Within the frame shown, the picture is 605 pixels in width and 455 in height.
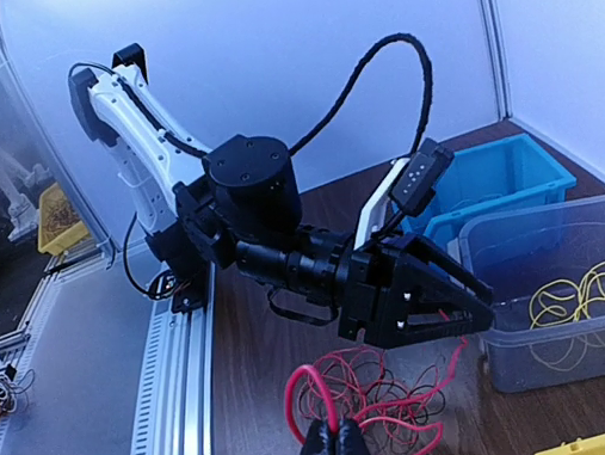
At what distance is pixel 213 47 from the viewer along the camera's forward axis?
0.727m

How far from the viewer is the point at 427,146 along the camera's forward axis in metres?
0.261

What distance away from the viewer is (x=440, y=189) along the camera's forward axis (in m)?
0.597

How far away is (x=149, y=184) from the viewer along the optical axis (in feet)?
1.878

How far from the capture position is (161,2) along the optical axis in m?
0.663

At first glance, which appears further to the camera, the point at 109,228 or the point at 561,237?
the point at 109,228

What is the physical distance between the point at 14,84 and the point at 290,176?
773 mm

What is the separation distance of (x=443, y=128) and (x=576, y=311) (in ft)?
1.926

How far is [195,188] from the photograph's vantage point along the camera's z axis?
1.157 feet

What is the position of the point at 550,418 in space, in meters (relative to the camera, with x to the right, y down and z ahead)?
(0.251, 0.198, 0.329)

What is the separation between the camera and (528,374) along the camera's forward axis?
339mm

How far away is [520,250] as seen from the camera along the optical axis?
16.56 inches

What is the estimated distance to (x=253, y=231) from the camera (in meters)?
0.291

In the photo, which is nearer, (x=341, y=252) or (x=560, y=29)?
(x=341, y=252)

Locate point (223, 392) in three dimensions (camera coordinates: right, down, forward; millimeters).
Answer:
(-108, 221, 510)

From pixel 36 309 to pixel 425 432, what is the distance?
0.940 m

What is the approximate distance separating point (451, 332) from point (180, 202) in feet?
0.803

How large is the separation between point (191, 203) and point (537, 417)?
40.0 cm

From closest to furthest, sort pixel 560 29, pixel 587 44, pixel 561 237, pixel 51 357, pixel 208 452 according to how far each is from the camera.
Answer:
1. pixel 561 237
2. pixel 208 452
3. pixel 587 44
4. pixel 560 29
5. pixel 51 357

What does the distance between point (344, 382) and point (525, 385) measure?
210 millimetres

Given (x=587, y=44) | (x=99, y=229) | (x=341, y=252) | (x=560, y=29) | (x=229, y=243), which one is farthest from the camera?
(x=99, y=229)

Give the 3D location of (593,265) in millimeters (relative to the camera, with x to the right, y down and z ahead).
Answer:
(352, 48, 402)

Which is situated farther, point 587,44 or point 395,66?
point 395,66
